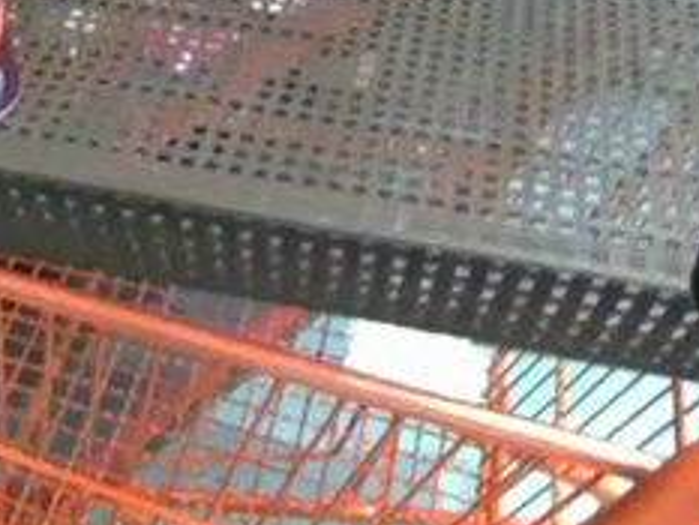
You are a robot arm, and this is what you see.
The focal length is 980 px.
Is the separation between point [556, 172] and the camera under 70 centimeters? Return a boolean.

true

Please report the distance between the lens and point [199, 91]. Use centimetres. Tell me briefly.

Close to 47.5 centimeters.

Give the depth of point [331, 34] relative to the camera. Use centimetres. Tell me briefly.

Looks like 51.6 centimeters.

